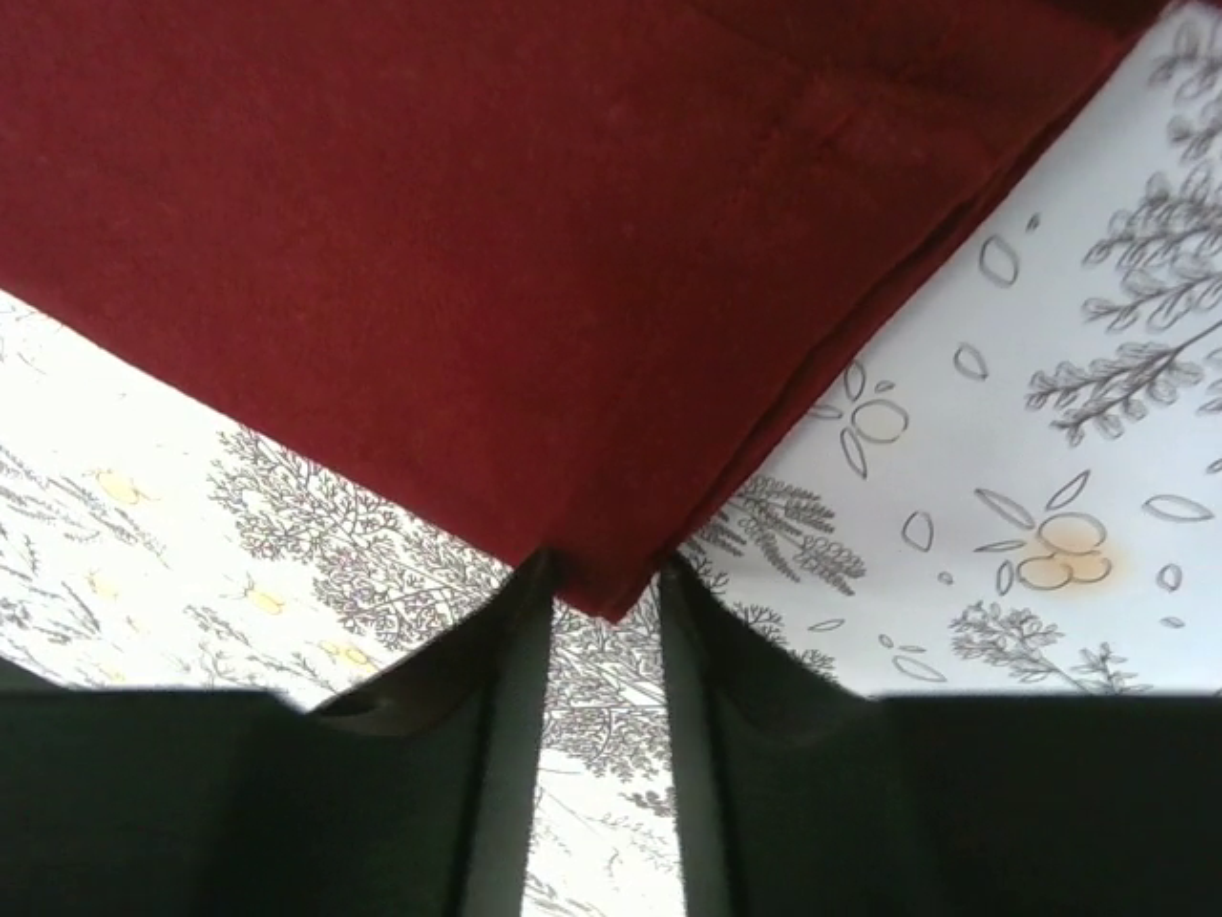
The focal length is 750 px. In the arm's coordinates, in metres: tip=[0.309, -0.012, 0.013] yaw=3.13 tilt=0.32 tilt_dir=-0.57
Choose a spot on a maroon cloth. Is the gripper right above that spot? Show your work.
Maroon cloth: at (527, 262)
Where the gripper would land: (604, 563)
Offset right in the image ≈ -0.012 m
Offset up in the image ≈ 0.063 m
Image right, in the arm's axes = (cos(yaw), sin(yaw)) = (cos(3.13), sin(3.13)) = (-1.000, 0.012)
Image up, in the arm's axes = (-sin(yaw), cos(yaw)) = (-0.012, -1.000)
Move = offset right · image right + offset up · image up = -0.012 · (-1.000, 0.012) + 0.063 · (-0.012, -1.000) = (0.011, -0.063) m
Target = tip + move = (0.309, -0.012) + (0.011, -0.063) = (0.320, -0.075) m
Distance to move = √(0.011² + (-0.063)²) = 0.064 m
Lined up (within 0.02 m)? 0.064 ≥ 0.02, so no
